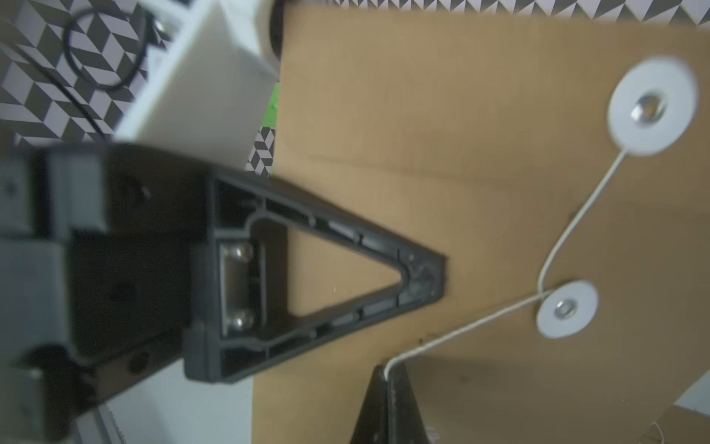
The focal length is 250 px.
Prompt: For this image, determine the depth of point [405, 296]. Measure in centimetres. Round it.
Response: 8 centimetres

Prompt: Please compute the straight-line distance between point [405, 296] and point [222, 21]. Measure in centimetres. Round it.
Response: 10 centimetres

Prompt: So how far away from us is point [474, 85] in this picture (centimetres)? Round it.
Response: 8 centimetres

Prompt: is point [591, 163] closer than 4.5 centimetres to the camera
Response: no

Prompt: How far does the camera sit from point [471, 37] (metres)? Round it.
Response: 0.07 metres

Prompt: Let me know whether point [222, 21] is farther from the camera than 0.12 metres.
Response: no

